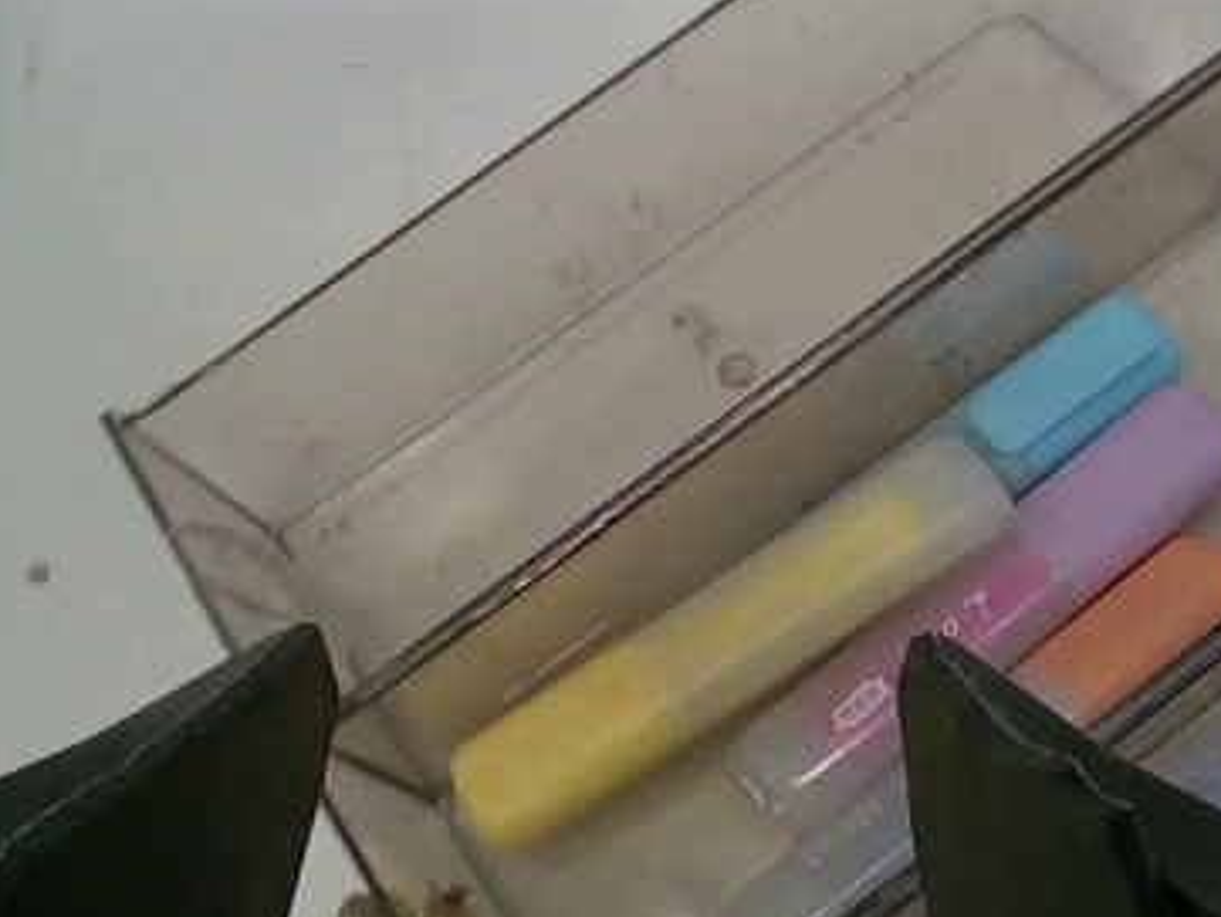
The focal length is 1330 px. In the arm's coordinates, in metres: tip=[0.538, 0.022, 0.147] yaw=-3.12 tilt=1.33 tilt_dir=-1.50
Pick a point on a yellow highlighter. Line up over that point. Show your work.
Yellow highlighter: pixel (580, 739)
Spot straight below the gripper: (772, 871)
Offset right in the image ~ -0.033 m
Offset up in the image ~ 0.021 m
Image right, in the arm's axes = (cos(yaw), sin(yaw)) = (cos(-3.12), sin(-3.12)) = (-1.000, -0.022)
Image up, in the arm's axes = (-sin(yaw), cos(yaw)) = (0.022, -1.000)
Move = offset right * image right + offset up * image up = -0.033 * (-1.000, -0.022) + 0.021 * (0.022, -1.000) = (0.033, -0.020) m
Goal = tip + move = (0.538, 0.022) + (0.033, -0.020) = (0.571, 0.002) m
Length of the move = sqrt(0.033**2 + (-0.020)**2) = 0.039 m
Lined up before moving (within 0.02 m)? 0.039 >= 0.02, so no
